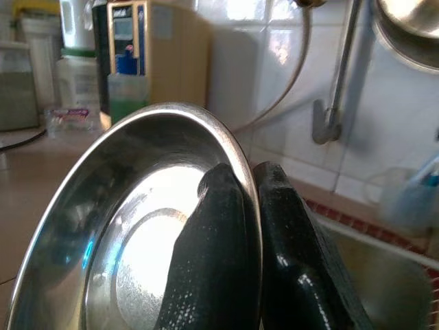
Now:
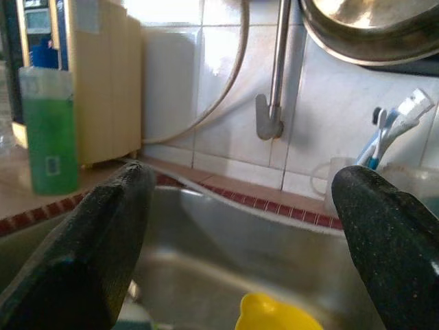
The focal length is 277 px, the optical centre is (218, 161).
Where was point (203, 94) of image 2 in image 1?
[263, 92]
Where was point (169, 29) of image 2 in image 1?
[235, 28]
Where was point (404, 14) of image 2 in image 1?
out of view
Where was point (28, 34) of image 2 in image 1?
[115, 40]
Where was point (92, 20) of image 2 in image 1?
[166, 27]
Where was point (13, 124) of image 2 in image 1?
[100, 113]
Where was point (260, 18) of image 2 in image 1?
[324, 18]
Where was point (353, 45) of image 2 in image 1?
[425, 52]
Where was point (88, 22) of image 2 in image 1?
[162, 29]
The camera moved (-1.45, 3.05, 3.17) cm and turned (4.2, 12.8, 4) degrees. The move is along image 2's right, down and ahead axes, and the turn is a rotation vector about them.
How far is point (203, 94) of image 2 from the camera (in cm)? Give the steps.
Same point in image 1: (263, 92)
Lens distortion: small
Without the rotation = (263, 92) rotated by (-4.2, -12.8, -4) degrees = (196, 113)
Parallax in y = 113 − 94 = 19 px
Pixels from centre = 113 − 161 = -48 px
Depth = (focal length × move down − pixels from centre × move ahead) ÷ parallax = (277 × 3.05 − (-48) × 3.17) ÷ 19 = (844.85 − (-152.16)) ÷ 19 = 997.01 ÷ 19 = 52.5 cm
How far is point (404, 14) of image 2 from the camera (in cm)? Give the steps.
Same point in image 1: out of view, so can't triangulate
Estimated depth ≈ 30.3 cm
